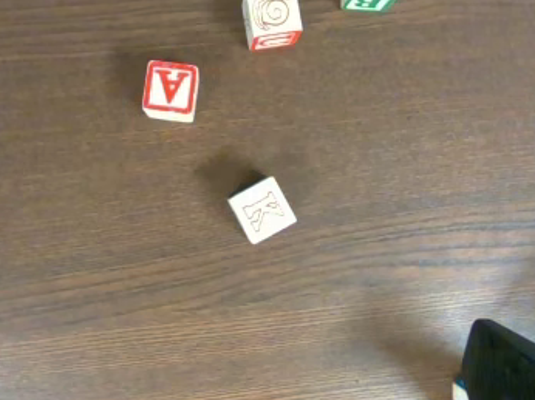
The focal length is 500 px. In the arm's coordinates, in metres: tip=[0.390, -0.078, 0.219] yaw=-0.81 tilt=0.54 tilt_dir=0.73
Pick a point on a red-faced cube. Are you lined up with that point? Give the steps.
Red-faced cube: pixel (170, 79)
Spot straight below the gripper: (214, 257)
Gap right in the picture ≈ -0.027 m
Gap up in the picture ≈ 0.107 m
Picture right, in the arm's axes = (cos(yaw), sin(yaw)) = (cos(-0.81), sin(-0.81)) = (0.689, -0.724)
Picture up, in the arm's axes = (-sin(yaw), cos(yaw)) = (0.724, 0.689)
Move = gap right × picture right + gap up × picture up = -0.027 × (0.689, -0.724) + 0.107 × (0.724, 0.689) = (0.059, 0.093) m
New position = tip + move = (0.390, -0.078) + (0.059, 0.093) = (0.449, 0.015) m
Length of the move = √(0.059² + 0.093²) = 0.110 m
Lined up (within 0.02 m)? 0.110 ≥ 0.02, so no
